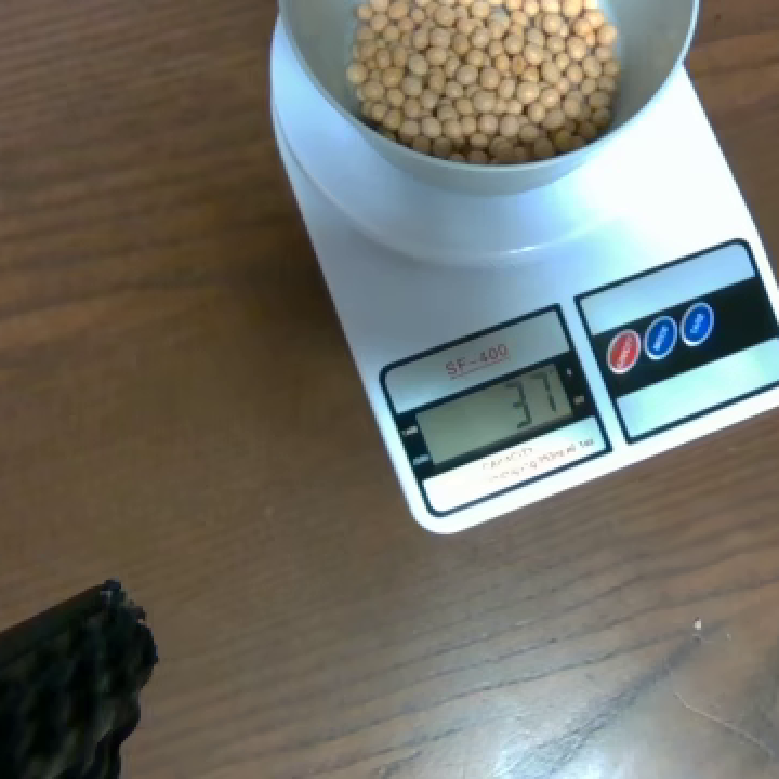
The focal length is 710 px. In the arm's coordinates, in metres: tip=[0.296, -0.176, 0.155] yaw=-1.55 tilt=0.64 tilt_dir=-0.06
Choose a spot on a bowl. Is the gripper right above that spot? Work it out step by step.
Bowl: at (663, 53)
Spot straight below the gripper: (461, 563)
Error right in the picture ≈ 0.056 m
Error up in the picture ≈ 0.152 m
Picture right, in the arm's axes = (cos(yaw), sin(yaw)) = (cos(-1.55), sin(-1.55)) = (0.021, -1.000)
Picture up, in the arm's axes = (-sin(yaw), cos(yaw)) = (1.000, 0.021)
Move = error right · picture right + error up · picture up = 0.056 · (0.021, -1.000) + 0.152 · (1.000, 0.021) = (0.153, -0.053) m
Goal = tip + move = (0.296, -0.176) + (0.153, -0.053) = (0.449, -0.229) m
Length of the move = √(0.153² + (-0.053)²) = 0.162 m
Lined up (within 0.02 m)? 0.162 ≥ 0.02, so no
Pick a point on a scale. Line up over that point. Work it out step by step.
Scale: at (565, 323)
Spot straight below the gripper: (461, 563)
Error right in the picture ≈ 0.037 m
Error up in the picture ≈ 0.085 m
Picture right, in the arm's axes = (cos(yaw), sin(yaw)) = (cos(-1.55), sin(-1.55)) = (0.021, -1.000)
Picture up, in the arm's axes = (-sin(yaw), cos(yaw)) = (1.000, 0.021)
Move = error right · picture right + error up · picture up = 0.037 · (0.021, -1.000) + 0.085 · (1.000, 0.021) = (0.086, -0.035) m
Goal = tip + move = (0.296, -0.176) + (0.086, -0.035) = (0.382, -0.211) m
Length of the move = √(0.086² + (-0.035)²) = 0.093 m
Lined up before moving (within 0.02 m)? 0.093 ≥ 0.02, so no
